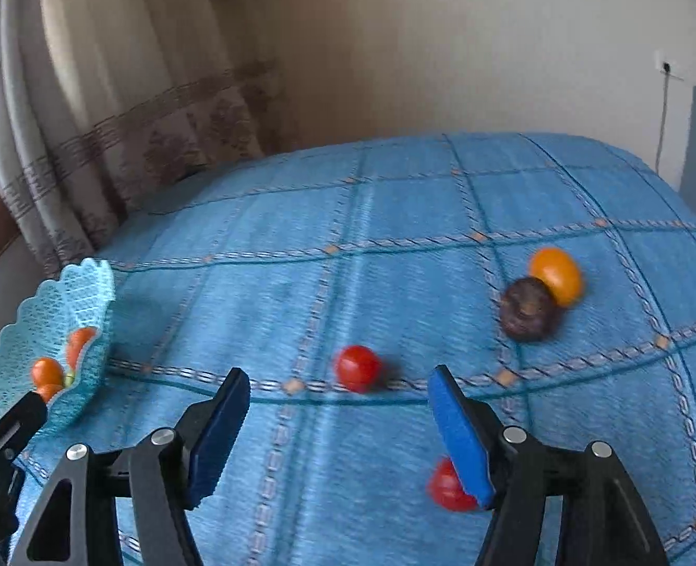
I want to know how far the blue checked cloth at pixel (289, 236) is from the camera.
about 30.2 cm
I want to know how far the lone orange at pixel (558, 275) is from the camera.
about 17.3 cm
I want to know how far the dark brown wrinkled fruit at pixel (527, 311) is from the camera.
about 16.7 cm
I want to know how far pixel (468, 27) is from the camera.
about 73.0 cm
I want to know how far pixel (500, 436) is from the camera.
about 7.2 cm
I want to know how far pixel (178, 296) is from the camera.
about 26.8 cm
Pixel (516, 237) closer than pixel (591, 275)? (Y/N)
N
